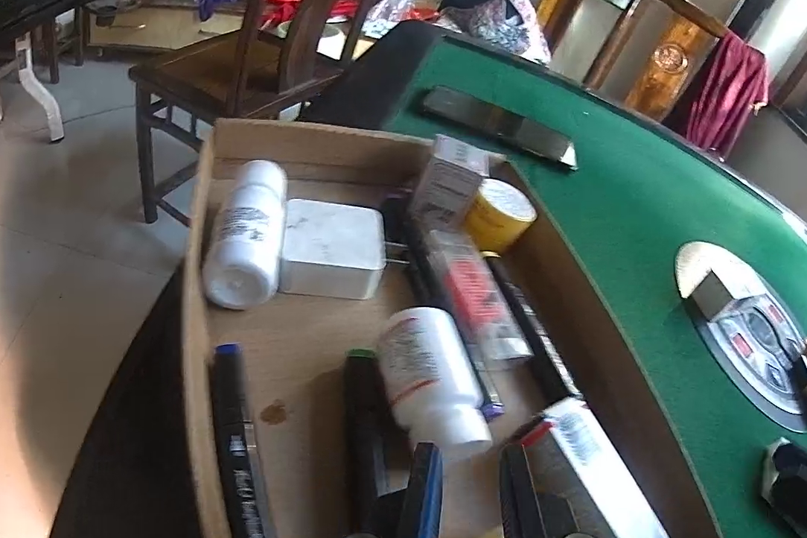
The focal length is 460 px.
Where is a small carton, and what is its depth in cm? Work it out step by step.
Location: (446, 189)
Edges: (420, 175), (474, 197)
Size in the image = √((474 − 420)² + (197 − 175)²) = 58 px
True size ≈ 3.4 cm
Depth = focal length × true size ÷ size in the image = 460 × 3.4 ÷ 58 = 27.0 cm
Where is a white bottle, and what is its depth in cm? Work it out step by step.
Location: (434, 395)
Edges: (402, 310), (458, 461)
Size in the image = √((458 − 402)² + (461 − 310)²) = 161 px
True size ≈ 6.4 cm
Depth = focal length × true size ÷ size in the image = 460 × 6.4 ÷ 161 = 18.3 cm
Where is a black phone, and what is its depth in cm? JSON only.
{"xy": [471, 112], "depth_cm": 41.2}
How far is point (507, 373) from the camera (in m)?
0.233
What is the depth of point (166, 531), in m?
0.138
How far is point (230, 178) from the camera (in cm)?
23.2
